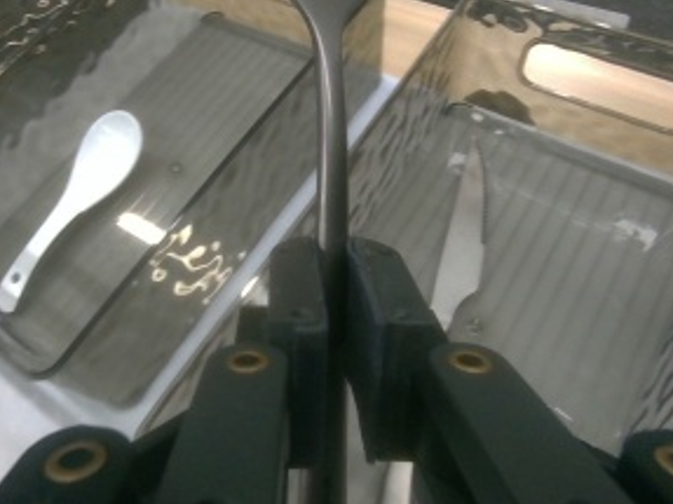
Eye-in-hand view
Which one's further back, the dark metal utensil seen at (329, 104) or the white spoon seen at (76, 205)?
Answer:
the white spoon
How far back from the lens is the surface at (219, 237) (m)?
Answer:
0.241 m
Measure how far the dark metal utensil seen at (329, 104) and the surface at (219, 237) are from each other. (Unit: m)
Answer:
0.141 m
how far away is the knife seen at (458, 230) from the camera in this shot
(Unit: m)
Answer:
0.280 m
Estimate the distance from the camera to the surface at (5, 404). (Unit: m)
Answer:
0.249 m
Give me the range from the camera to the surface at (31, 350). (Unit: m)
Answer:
0.260 m
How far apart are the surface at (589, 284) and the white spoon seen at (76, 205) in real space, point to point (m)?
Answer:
0.281 m
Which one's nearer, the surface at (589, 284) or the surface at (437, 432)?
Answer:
the surface at (437, 432)
